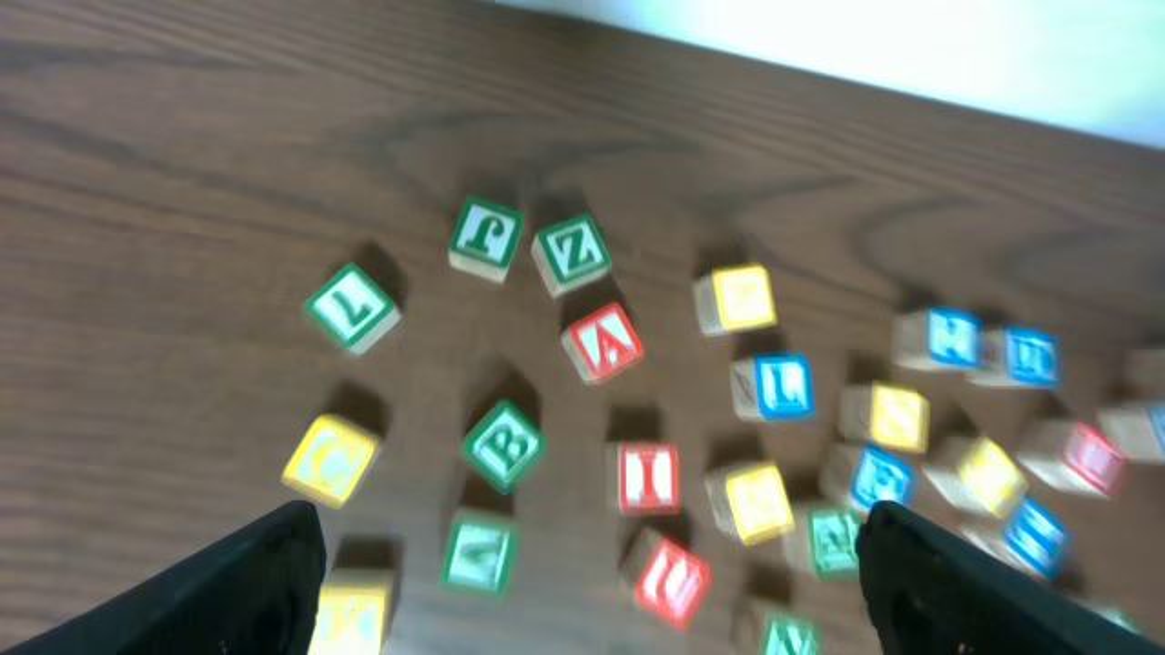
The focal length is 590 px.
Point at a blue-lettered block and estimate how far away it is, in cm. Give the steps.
Pixel: (770, 375)
Edges: (730, 387), (812, 387)
Apparent span = 812 - 730 = 82 px
Real span ≈ 4.2 cm
Distance = focal length × real span / apparent span = 590 × 4.2 / 82 = 30.2 cm
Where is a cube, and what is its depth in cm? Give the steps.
Pixel: (734, 293)
Edges: (695, 305), (771, 292)
Apparent span = √((771 - 695)² + (305 - 292)²) = 77 px
Real span ≈ 4.0 cm
Distance = focal length × real span / apparent span = 590 × 4.0 / 77 = 30.6 cm
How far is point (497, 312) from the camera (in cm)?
31.4
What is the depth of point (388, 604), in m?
0.265
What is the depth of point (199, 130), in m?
0.298
